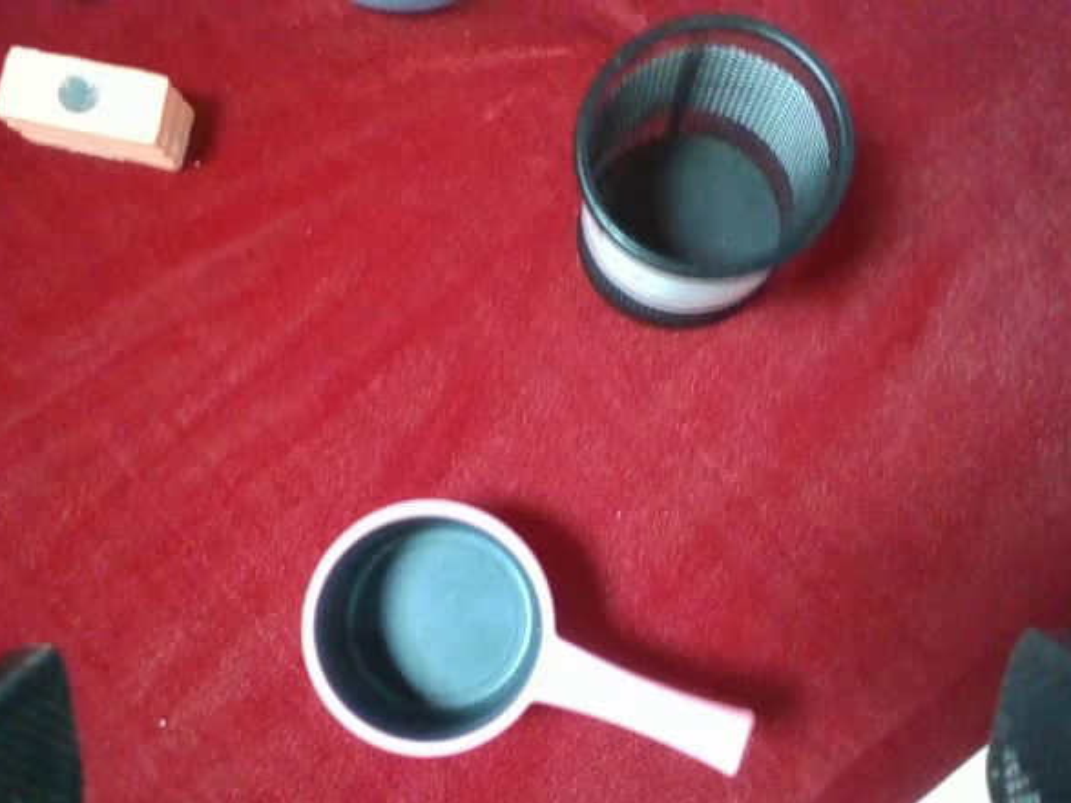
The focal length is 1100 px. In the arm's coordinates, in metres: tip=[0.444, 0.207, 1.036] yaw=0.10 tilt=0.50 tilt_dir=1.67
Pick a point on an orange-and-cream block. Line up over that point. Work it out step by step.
Orange-and-cream block: at (77, 104)
Where the gripper would land: (503, 599)
Offset right in the image ≈ -0.163 m
Offset up in the image ≈ 0.191 m
Image right, in the arm's axes = (cos(yaw), sin(yaw)) = (cos(0.10), sin(0.10)) = (0.995, 0.100)
Image up, in the arm's axes = (-sin(yaw), cos(yaw)) = (-0.100, 0.995)
Move = offset right × image right + offset up × image up = -0.163 × (0.995, 0.100) + 0.191 × (-0.100, 0.995) = (-0.181, 0.174) m
Goal = tip + move = (0.444, 0.207) + (-0.181, 0.174) = (0.263, 0.381) m
Distance to move = √((-0.181)² + 0.174²) = 0.251 m
Lined up to begin with (within 0.02 m)? 0.251 ≥ 0.02, so no
